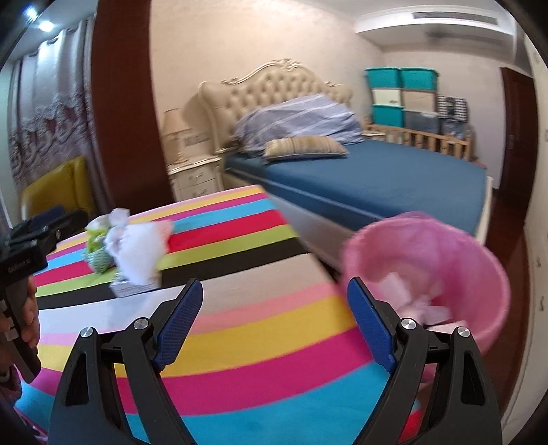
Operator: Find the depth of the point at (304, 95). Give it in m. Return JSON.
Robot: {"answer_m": 2.08}
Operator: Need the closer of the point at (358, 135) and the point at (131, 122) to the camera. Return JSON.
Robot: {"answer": "point at (131, 122)"}
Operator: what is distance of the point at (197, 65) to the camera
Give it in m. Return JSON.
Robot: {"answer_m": 1.50}
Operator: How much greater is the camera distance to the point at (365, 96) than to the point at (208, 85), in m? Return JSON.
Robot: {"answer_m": 1.16}
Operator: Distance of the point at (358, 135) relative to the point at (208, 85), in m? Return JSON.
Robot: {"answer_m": 1.58}
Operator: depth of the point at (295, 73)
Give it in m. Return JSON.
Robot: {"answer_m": 1.94}
